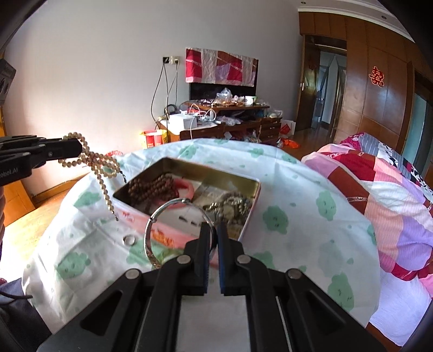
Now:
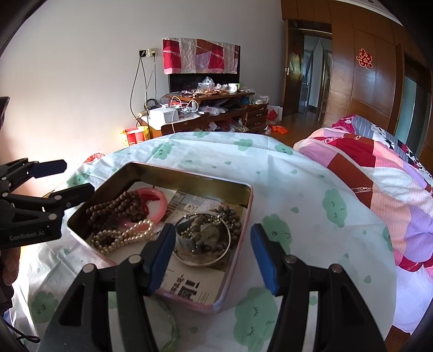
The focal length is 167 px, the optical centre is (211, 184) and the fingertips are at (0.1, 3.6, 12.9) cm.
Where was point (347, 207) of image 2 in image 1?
[337, 206]
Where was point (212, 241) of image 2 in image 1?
[229, 216]
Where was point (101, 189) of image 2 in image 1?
[141, 174]
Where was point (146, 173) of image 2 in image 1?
[177, 167]
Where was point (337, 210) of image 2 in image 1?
[327, 208]
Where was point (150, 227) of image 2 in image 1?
[182, 204]
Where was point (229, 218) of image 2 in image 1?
[242, 202]
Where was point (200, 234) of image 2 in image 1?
[221, 210]
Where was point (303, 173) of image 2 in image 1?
[302, 178]
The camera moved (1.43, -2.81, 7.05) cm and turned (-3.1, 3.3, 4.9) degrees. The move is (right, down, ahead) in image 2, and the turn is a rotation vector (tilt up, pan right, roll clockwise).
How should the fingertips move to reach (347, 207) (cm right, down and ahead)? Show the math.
Match in image 1: (337, 206)
Lens distortion: too large to triangulate
Depth by eye ≈ 19.7 cm
Right of the camera ≈ 21.9 cm
Down from the camera ≈ 3.6 cm
Offset = (right, down, depth) - fingertips = (21.9, 3.6, 19.7) - (0.1, 3.6, 12.9) = (21.8, 0.0, 6.8) cm
If I closed now, would that point be between the fingertips? no
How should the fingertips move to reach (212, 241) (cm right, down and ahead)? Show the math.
Match in image 1: (229, 216)
Lens distortion: small
Corrected for the turn = (229, 216) rotated by (3.1, -3.3, -4.9) degrees = (221, 205)
Shift in y = 205 - 241 = -36 px
Pixels from centre = 205 - 184 = 21 px
Depth = (focal length × move down - pixels from centre × move ahead) / shift = (167 × (-2.81) - 21 × 7.05) / (-36) = (-469.27 - 148.05) / (-36) = -617.32 / (-36) = 17.1 cm
Right of the camera ≈ 0.2 cm
Down from the camera ≈ 6.1 cm
Offset = (right, down, depth) - fingertips = (0.2, 6.1, 17.1) - (0.1, 3.6, 12.9) = (0.1, 2.5, 4.2) cm
If I closed now, would that point be between the fingertips? no
